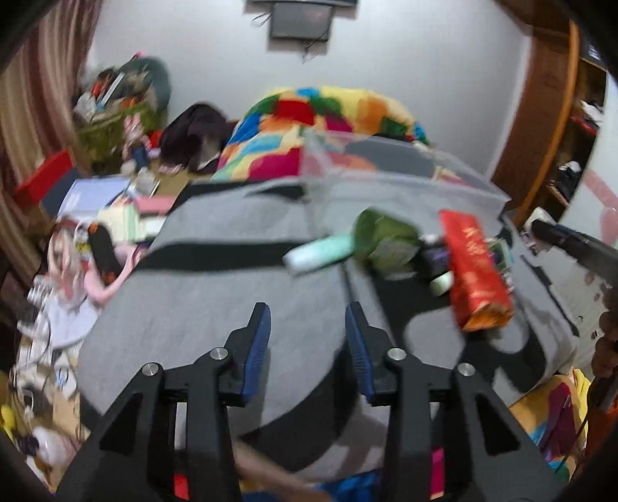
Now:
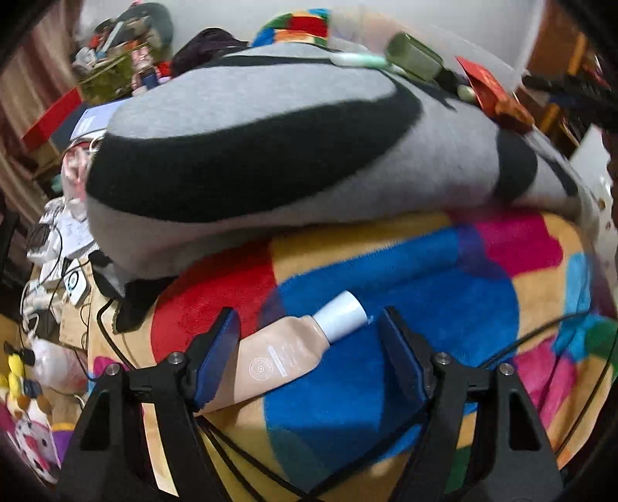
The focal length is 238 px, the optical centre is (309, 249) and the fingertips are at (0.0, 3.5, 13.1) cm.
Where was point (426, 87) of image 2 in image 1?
[393, 290]
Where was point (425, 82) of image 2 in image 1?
[396, 274]
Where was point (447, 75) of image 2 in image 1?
[424, 256]
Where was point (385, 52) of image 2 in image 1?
[353, 230]
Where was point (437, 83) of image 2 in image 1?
[412, 267]
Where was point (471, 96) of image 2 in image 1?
[445, 289]
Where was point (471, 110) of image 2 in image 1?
[437, 330]
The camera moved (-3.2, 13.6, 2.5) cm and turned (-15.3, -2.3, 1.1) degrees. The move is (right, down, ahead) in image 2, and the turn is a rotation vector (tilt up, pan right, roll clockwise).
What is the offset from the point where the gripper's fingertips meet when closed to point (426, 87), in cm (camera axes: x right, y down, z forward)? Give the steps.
Match in image 1: (393, 290)
Lens distortion: too large to triangulate
Estimated depth: about 16.5 cm
Right of the camera: about 11.0 cm
Down from the camera: about -15.3 cm
From the fingertips = (right, down, depth) - fingertips = (11.0, -15.3, 16.5) - (0.0, 3.5, 13.1) = (11.0, -18.8, 3.4) cm
Between the fingers? no
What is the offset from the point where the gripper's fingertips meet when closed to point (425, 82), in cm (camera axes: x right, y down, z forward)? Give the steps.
Match in image 1: (396, 274)
Lens distortion: too large to triangulate
Estimated depth: about 17.8 cm
Right of the camera: about 11.9 cm
Down from the camera: about -17.1 cm
From the fingertips = (right, down, depth) - fingertips = (11.9, -17.1, 17.8) - (0.0, 3.5, 13.1) = (11.9, -20.6, 4.7) cm
Between the fingers? no
